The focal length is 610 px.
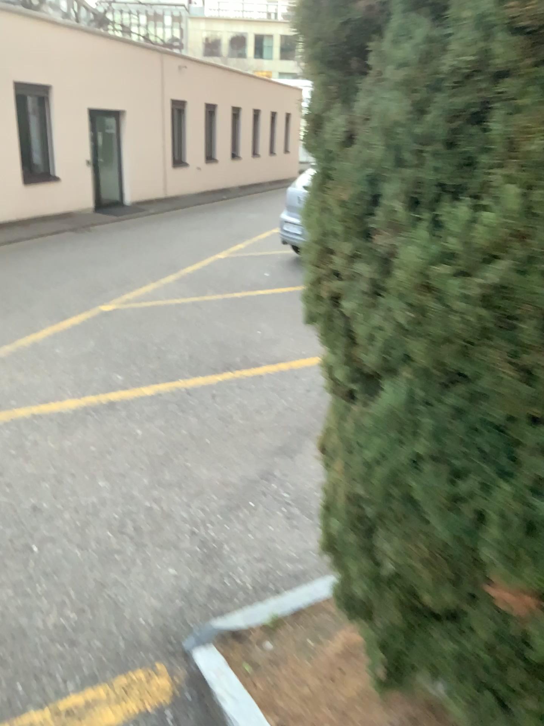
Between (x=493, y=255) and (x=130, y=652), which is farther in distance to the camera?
(x=130, y=652)

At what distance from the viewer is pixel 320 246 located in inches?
48.0

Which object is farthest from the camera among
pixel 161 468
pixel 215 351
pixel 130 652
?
pixel 215 351

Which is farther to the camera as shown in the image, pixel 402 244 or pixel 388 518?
pixel 388 518

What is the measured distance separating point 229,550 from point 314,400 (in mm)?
1667

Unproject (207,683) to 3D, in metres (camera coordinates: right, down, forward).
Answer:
(-0.18, 0.92, 1.70)

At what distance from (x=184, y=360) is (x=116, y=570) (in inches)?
94.0

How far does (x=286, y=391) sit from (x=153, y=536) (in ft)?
5.71

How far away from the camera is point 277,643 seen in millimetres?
1834

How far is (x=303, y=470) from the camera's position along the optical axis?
3033 millimetres

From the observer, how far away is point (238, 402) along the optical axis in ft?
12.6

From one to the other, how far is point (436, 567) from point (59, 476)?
2.27m

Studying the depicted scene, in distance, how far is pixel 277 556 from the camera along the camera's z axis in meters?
2.39

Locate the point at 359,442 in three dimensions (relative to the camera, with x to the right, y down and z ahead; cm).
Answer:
(18, 18, 123)

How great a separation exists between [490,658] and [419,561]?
266 millimetres

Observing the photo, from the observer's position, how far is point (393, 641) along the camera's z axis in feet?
4.48

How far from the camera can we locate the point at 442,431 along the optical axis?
1.06m

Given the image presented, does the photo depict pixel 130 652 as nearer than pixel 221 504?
Yes

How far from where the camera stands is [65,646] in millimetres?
1919

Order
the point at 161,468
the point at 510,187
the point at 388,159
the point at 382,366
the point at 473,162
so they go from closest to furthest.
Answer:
the point at 510,187 < the point at 473,162 < the point at 388,159 < the point at 382,366 < the point at 161,468

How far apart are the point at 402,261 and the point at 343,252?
21cm

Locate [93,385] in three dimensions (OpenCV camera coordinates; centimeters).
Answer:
(-119, 21, 407)

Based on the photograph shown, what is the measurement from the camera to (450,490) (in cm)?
106
